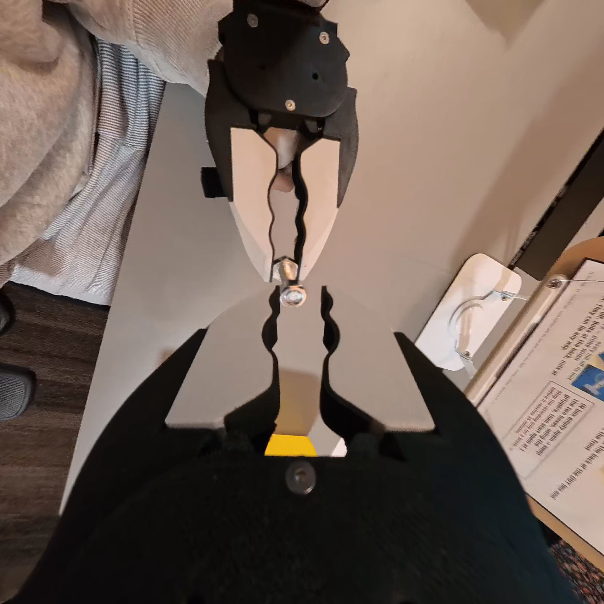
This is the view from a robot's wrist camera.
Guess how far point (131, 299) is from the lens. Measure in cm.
It's roughly 31.4 cm from the lens.
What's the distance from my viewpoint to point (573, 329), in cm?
It's 30.0 cm away.
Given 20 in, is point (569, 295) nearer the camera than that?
yes
